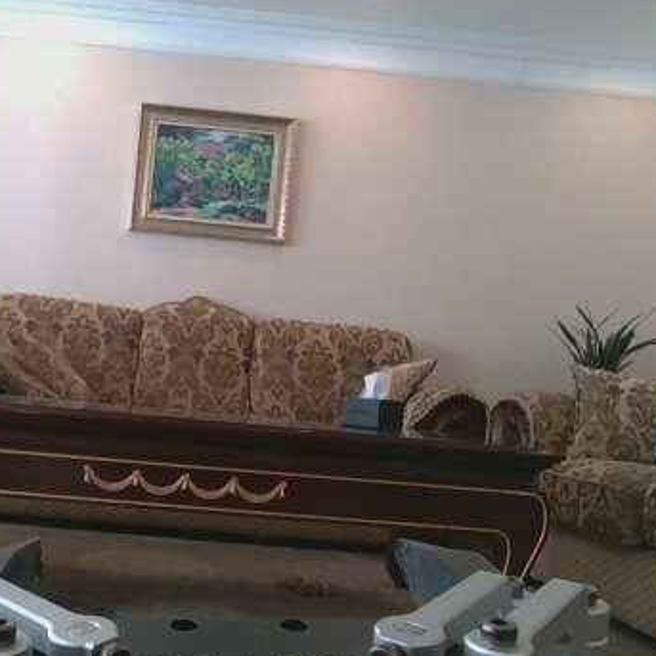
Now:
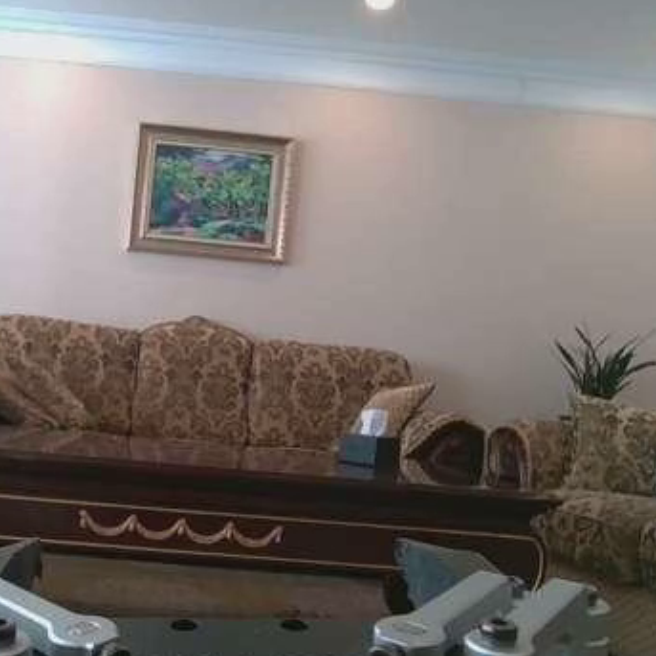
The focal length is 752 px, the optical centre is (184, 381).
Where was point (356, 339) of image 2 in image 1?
[358, 320]
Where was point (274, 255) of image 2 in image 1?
[276, 236]
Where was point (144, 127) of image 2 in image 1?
[145, 108]
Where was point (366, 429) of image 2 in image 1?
[369, 392]
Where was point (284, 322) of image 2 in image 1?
[285, 302]
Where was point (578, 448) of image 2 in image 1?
[581, 418]
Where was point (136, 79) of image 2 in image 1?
[138, 60]
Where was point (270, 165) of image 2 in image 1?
[271, 146]
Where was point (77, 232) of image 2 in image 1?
[78, 212]
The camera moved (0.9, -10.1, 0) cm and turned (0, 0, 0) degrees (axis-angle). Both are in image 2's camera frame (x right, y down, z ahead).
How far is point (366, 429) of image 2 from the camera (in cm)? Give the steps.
Match in image 1: (369, 392)
Lens distortion: small
With the camera's turn undone = (369, 392) rotated by (0, 0, 0) degrees = (369, 392)
Parallax in y = 392 - 429 = -37 px
Pixels from centre = 392 - 381 = 11 px
Depth = (focal length · move down - pixels from centre · move ahead) / parallax = (752 · (-10.1) - 11 · 0) / (-37) = (-7595.2 - 0) / (-37) = -7595.2 / (-37) = 205.3 cm
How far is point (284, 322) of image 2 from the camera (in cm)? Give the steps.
Match in image 1: (285, 302)
Lens distortion: small
With the camera's turn undone = (285, 302) rotated by (0, 0, 0) degrees = (285, 302)
Parallax in y = 302 - 322 = -20 px
Pixels from centre = 302 - 381 = -79 px
Depth = (focal length · move down - pixels from centre · move ahead) / parallax = (752 · (-10.1) - (-79) · 0) / (-20) = (-7595.2 - 0) / (-20) = -7595.2 / (-20) = 379.8 cm
